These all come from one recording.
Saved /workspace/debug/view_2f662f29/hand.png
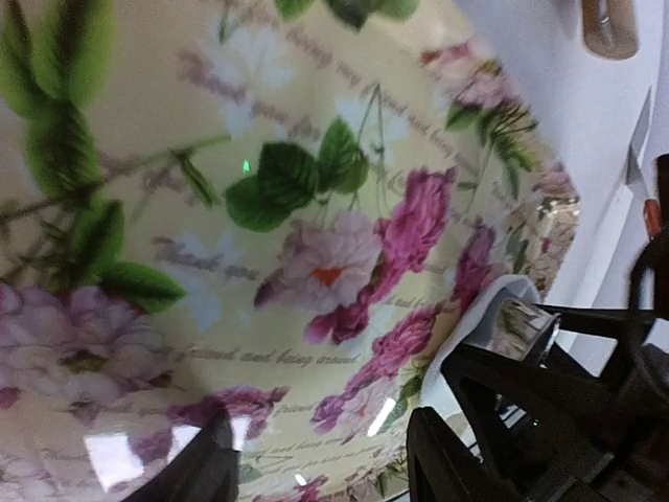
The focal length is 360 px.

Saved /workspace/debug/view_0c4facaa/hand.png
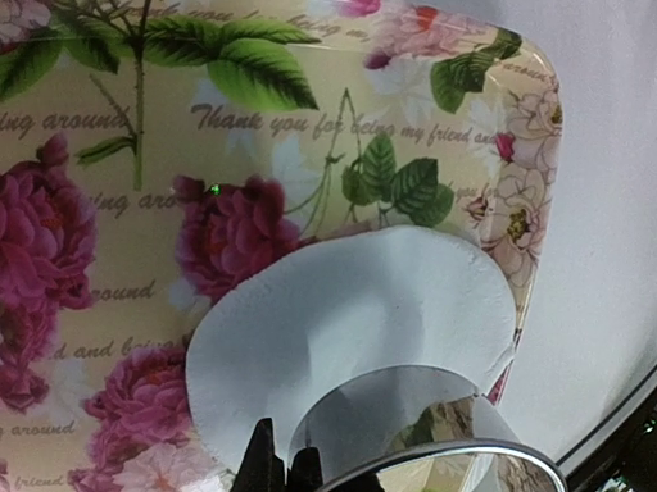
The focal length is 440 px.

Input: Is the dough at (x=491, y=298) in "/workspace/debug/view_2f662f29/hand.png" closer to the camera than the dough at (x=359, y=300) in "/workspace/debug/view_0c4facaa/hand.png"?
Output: No
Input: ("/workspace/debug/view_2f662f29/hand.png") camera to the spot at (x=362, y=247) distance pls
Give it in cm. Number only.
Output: 9.6
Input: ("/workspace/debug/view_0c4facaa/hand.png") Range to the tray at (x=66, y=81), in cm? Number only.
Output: 7.3
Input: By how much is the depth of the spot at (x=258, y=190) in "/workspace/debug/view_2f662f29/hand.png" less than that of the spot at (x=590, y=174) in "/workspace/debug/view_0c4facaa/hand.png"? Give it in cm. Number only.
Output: 8.7
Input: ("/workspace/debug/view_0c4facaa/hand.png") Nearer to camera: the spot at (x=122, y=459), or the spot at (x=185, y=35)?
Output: spot at (x=185, y=35)
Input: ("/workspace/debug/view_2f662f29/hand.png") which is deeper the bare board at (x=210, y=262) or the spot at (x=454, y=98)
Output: spot at (x=454, y=98)
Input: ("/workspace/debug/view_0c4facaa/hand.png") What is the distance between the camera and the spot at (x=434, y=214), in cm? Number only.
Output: 12.4
